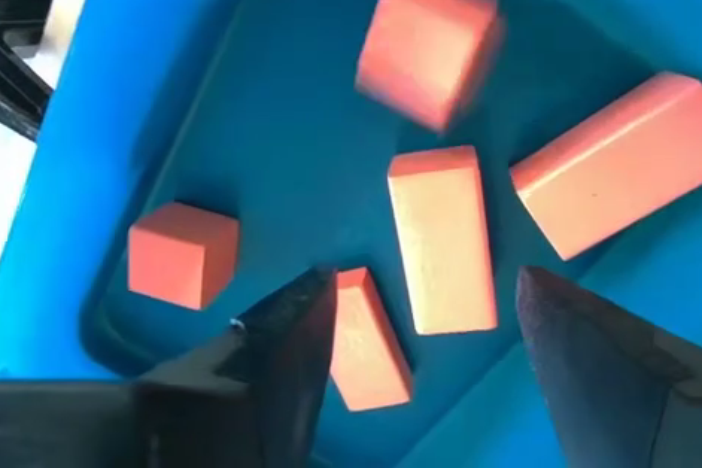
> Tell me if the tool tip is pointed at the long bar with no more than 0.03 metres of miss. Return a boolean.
false
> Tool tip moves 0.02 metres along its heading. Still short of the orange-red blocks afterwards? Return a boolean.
true
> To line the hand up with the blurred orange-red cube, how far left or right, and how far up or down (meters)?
0.000 metres to the left, 0.053 metres up
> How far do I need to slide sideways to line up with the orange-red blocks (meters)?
0.005 metres to the right
